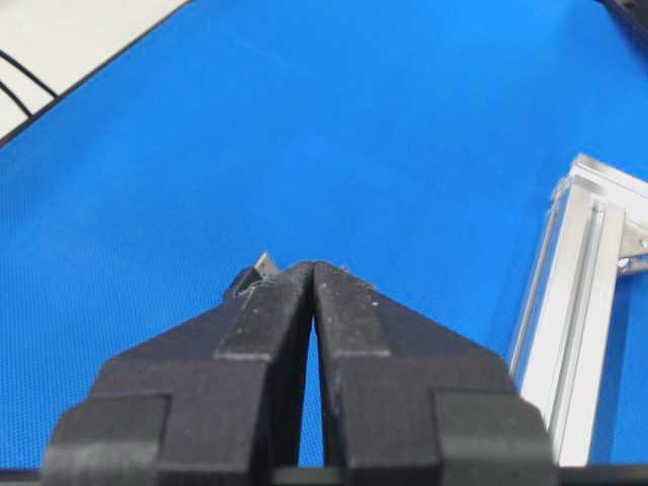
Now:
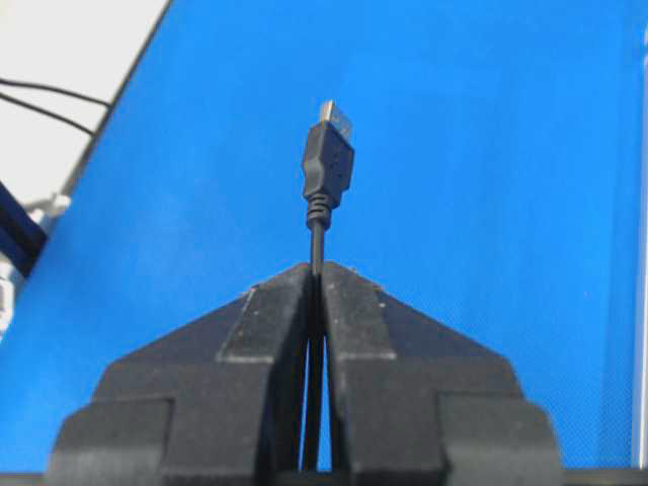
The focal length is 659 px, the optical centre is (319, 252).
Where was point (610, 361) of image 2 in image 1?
hidden
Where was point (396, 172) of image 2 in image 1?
[304, 238]
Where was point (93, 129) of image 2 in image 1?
[33, 112]
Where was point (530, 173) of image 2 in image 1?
[421, 276]
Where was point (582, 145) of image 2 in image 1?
[473, 267]
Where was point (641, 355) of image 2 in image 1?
hidden
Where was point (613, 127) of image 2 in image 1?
[502, 261]
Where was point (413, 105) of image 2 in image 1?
[337, 188]
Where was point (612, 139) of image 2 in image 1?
[499, 270]
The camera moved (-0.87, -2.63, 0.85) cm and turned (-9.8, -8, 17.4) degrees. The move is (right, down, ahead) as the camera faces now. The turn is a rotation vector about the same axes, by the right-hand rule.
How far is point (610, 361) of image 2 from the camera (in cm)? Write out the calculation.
Same point in image 1: hidden, so can't triangulate
Depth by eye ~ 23.9 cm
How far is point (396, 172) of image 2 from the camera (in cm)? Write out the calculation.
Same point in image 1: (304, 238)
Lens distortion: small
Corrected for the turn = (304, 238) rotated by (9.8, 8, -17.4) degrees = (375, 116)
Disparity in y = 116 - 172 = -56 px
Pixels from centre = 116 - 252 = -136 px
Depth = (focal length * move down - pixels from centre * move ahead) / disparity = (659 * (-2.63) - (-136) * 0.85) / (-56) = (-1733.17 - (-115.6)) / (-56) = -1617.57 / (-56) = 28.9 cm
